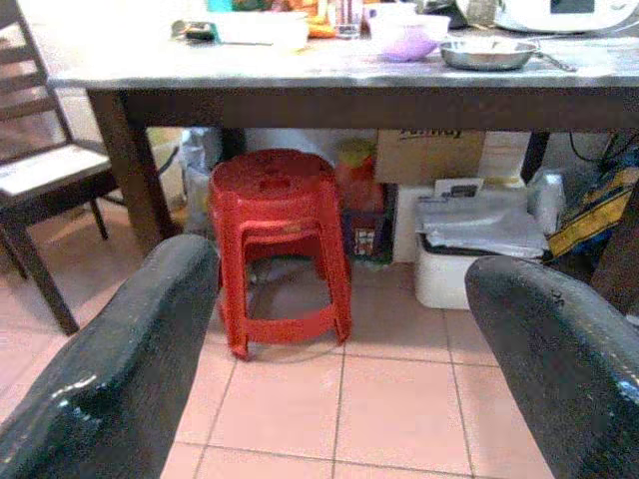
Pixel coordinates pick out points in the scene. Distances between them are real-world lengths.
Based on this photo, what's the distance between the spot at pixel [541, 222] and the spot at pixel [5, 81]? 1.593 m
am i right that the spot at pixel [541, 222] is further from camera than the spot at pixel [564, 457]
Write 1 for yes and 0 for no. 1
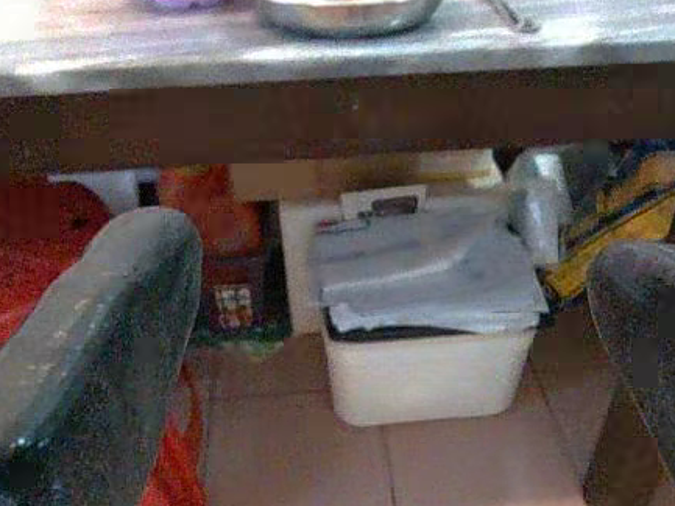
Based on this photo, what's the distance between the spot at pixel [102, 484] and the spot at pixel [519, 8]? 0.488 m
am i right that the spot at pixel [102, 484] is further from camera than the spot at pixel [381, 419]
Write 1 for yes and 0 for no. 0
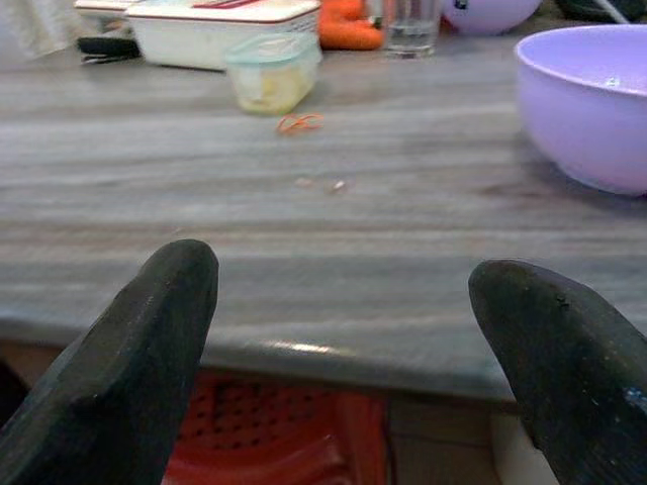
Based on this photo, what's the distance between the spot at pixel [212, 205] and the spot at pixel [420, 65]? 0.299 m
am i right that the spot at pixel [212, 205] is further from camera than the spot at pixel [135, 412]
Write 1 for yes and 0 for no. 1
